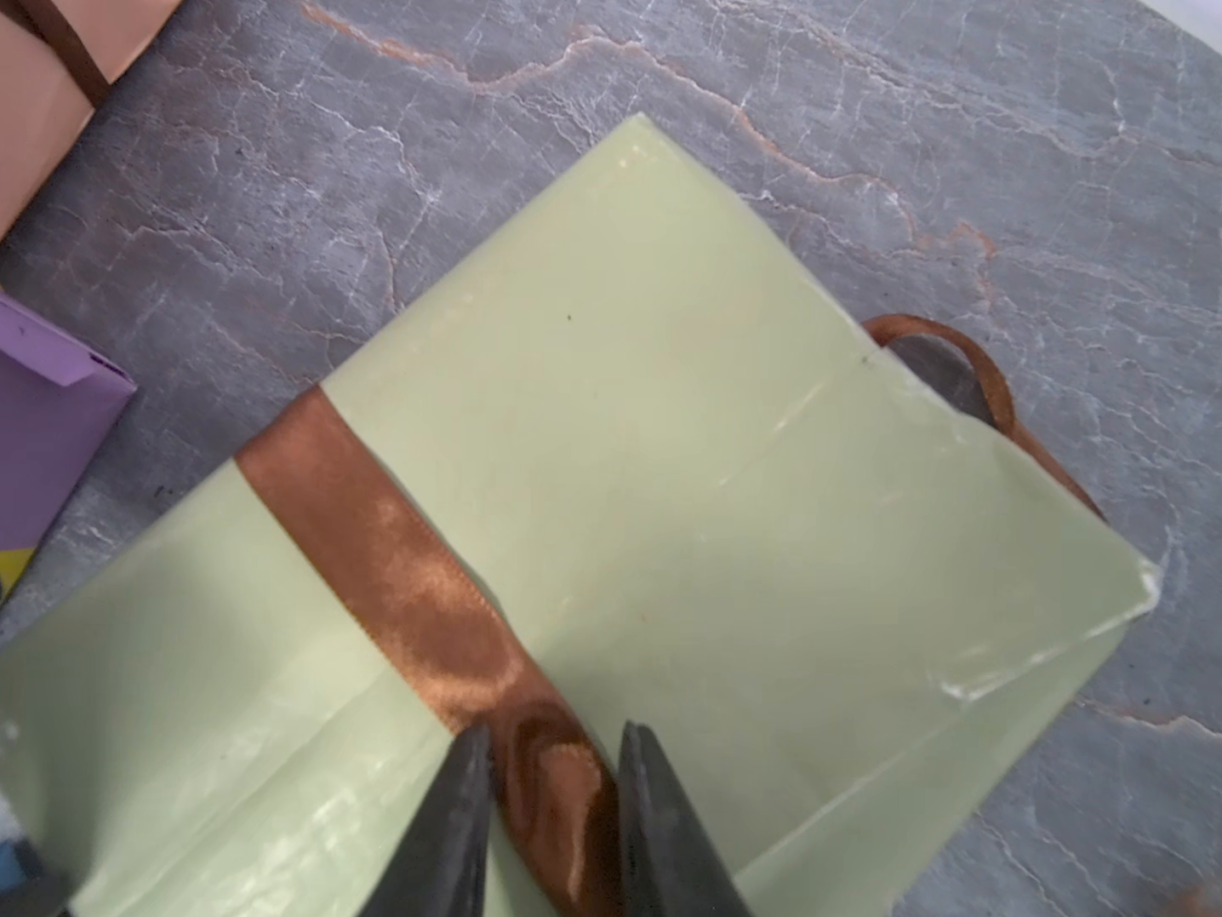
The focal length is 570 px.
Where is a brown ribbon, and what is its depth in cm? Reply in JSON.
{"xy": [353, 523], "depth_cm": 10.3}
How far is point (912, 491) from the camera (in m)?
0.104
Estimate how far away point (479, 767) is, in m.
0.084
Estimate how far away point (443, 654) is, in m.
0.098
